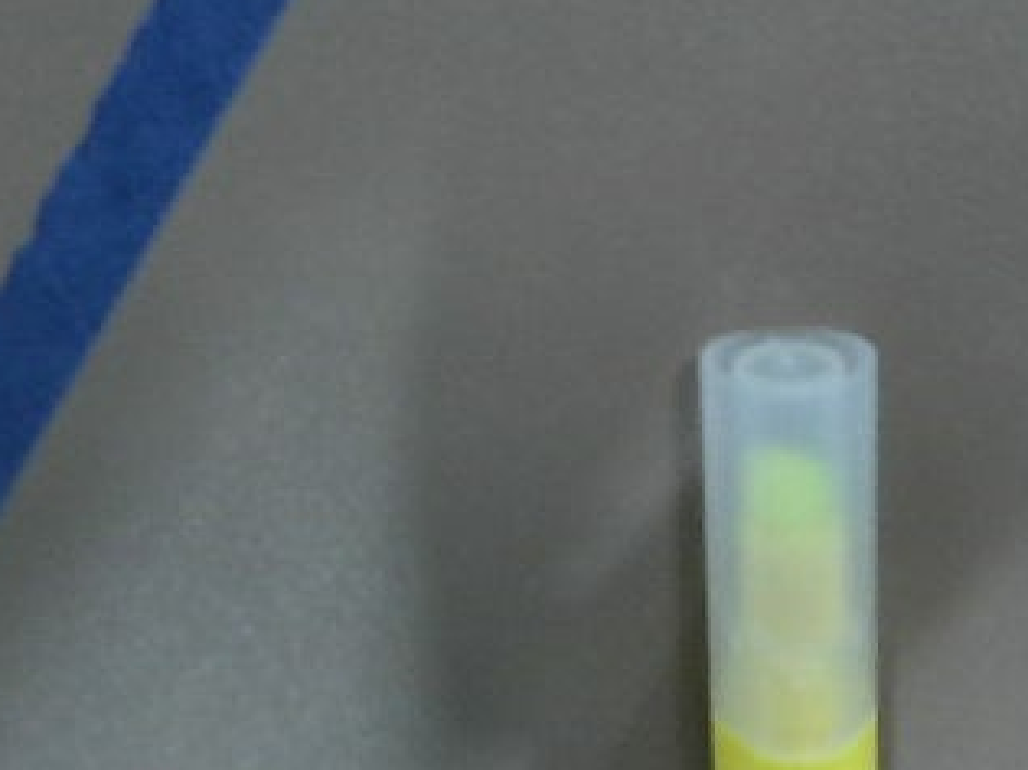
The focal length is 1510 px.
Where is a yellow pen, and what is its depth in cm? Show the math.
Pixel: (784, 393)
Edge pixels: (711, 656), (874, 655)
Apparent size = √((874 − 711)² + (656 − 655)²) = 163 px
Actual size ≈ 1.5 cm
Distance = focal length × actual size ÷ apparent size = 1510 × 1.5 ÷ 163 = 13.9 cm
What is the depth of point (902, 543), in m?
0.146
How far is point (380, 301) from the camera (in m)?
0.139
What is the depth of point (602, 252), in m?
0.138
